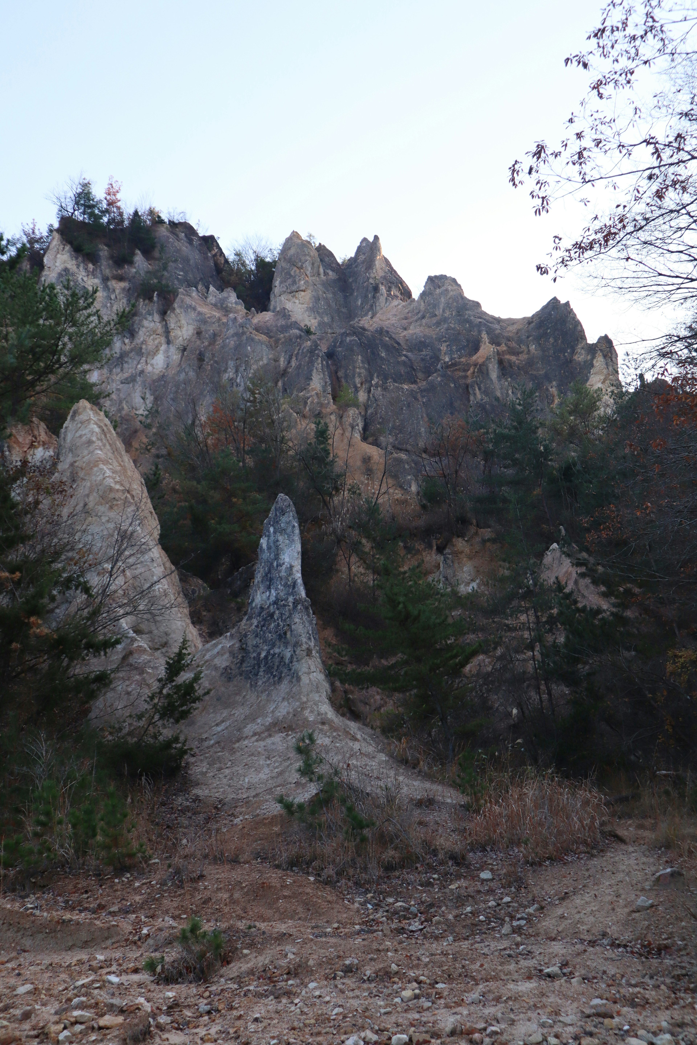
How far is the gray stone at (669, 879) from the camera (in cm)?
532.4
